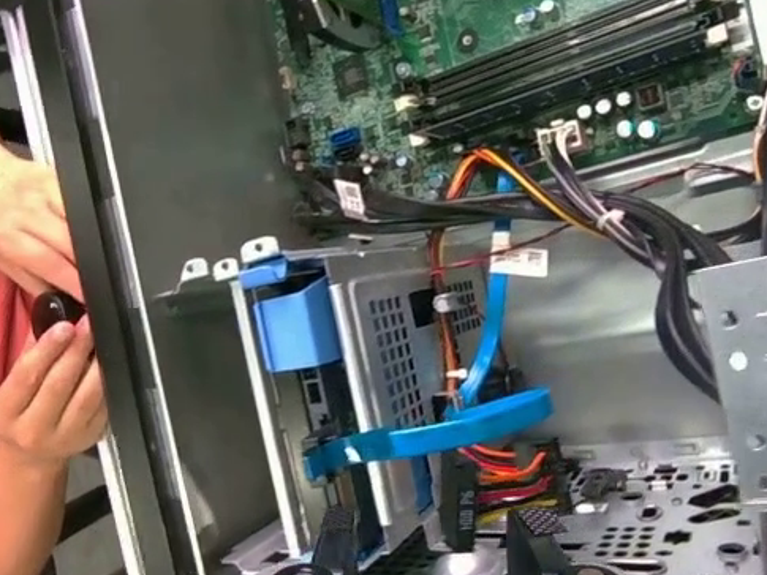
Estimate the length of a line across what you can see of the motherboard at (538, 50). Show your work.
Real size ≈ 25.8 cm
Endpoints: (279, 50), (755, 50)
Size in pixels = 755 - 279 = 476 px
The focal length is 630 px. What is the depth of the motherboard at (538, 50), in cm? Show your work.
Depth = focal length · real size / size in pixels = 630 · 25.8 / 476 = 34.1 cm
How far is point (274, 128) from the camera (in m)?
0.369
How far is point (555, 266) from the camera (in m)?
0.335
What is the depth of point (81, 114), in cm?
24.5
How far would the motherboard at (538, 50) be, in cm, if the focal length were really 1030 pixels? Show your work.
Depth = focal length · real size / size in pixels = 1030 · 25.8 / 476 = 55.8 cm
